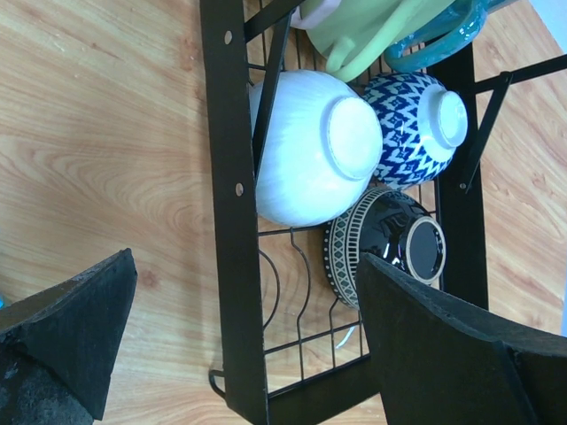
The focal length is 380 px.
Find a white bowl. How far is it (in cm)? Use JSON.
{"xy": [323, 141], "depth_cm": 23.7}
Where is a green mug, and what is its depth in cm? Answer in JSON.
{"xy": [368, 24], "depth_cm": 27.4}
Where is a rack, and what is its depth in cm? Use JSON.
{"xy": [300, 350], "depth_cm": 30.5}
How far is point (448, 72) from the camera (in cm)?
38.9
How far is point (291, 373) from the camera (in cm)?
33.1
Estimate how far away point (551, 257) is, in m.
0.653
